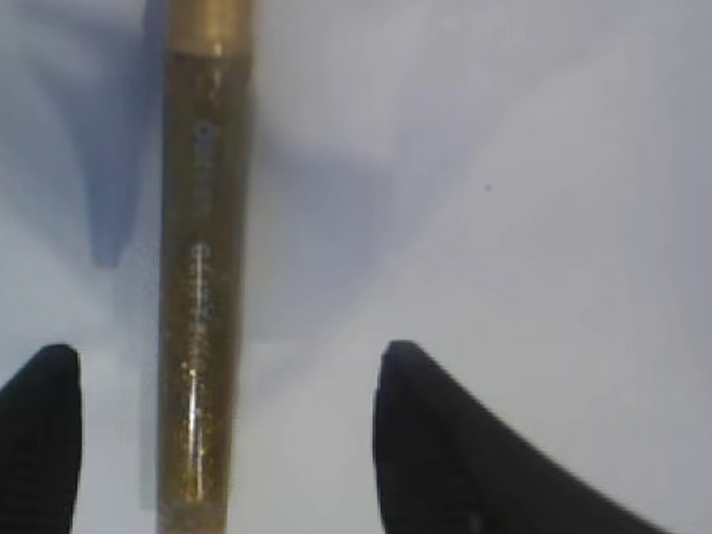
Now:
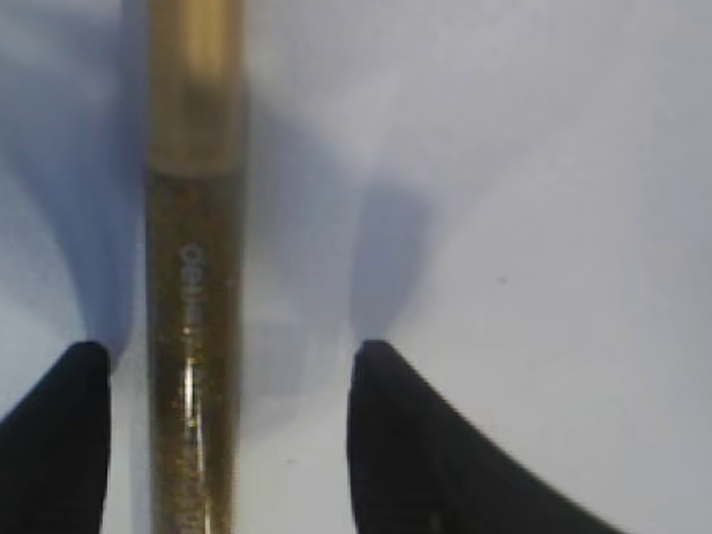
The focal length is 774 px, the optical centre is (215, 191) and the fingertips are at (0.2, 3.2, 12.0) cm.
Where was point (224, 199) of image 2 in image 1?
[234, 79]
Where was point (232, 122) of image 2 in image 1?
[245, 0]
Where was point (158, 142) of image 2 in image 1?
[177, 26]
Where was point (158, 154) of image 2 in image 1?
[176, 36]
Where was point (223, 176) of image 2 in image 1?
[234, 55]
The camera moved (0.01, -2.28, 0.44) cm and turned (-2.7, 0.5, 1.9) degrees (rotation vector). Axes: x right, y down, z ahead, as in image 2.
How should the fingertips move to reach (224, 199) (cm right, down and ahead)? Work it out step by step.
Same point in image 1: (234, 79)
Lens distortion: small
Without the rotation = (234, 79) rotated by (2.7, -0.5, -1.9) degrees = (223, 41)
Shift in y = 41 − 199 = -158 px
Pixels from centre = 41 − 191 = -150 px
Depth = (focal length × move down − pixels from centre × move ahead) ÷ shift = (774 × (-2.28) − (-150) × 0.44) ÷ (-158) = (-1764.72 − (-66)) ÷ (-158) = -1698.72 ÷ (-158) = 10.8 cm
Right of the camera = (x − centre x) × depth ÷ focal length = (224 − 215) × 10.8 ÷ 774 = 0.1 cm
Down from the camera = (y − centre y) × depth ÷ focal length = (199 − 191) × 10.8 ÷ 774 = 0.1 cm
From the fingertips = (right, down, depth) − fingertips = (0.1, 0.1, 10.8) − (0.2, 3.2, 12.0) = (-0.1, -3.1, -1.2) cm
If I closed now, would that point be between the fingertips? no
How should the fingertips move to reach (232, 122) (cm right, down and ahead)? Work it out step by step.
Same point in image 1: (245, 0)
Lens distortion: small
Without the rotation = (245, 0) rotated by (2.7, -0.5, -1.9) degrees = (232, -40)
Shift in y = -40 − 122 = -162 px
Pixels from centre = -40 − 191 = -231 px
Depth = (focal length × move down − pixels from centre × move ahead) ÷ shift = (774 × (-2.28) − (-231) × 0.44) ÷ (-162) = (-1764.72 − (-101.64)) ÷ (-162) = -1663.08 ÷ (-162) = 10.3 cm
Right of the camera = (x − centre x) × depth ÷ focal length = (232 − 215) × 10.3 ÷ 774 = 0.2 cm
Down from the camera = (y − centre y) × depth ÷ focal length = (122 − 191) × 10.3 ÷ 774 = -0.9 cm
From the fingertips = (right, down, depth) − fingertips = (0.2, -0.9, 10.3) − (0.2, 3.2, 12.0) = (0.0, -4.1, -1.7) cm
If I closed now, would that point be between the fingertips? no
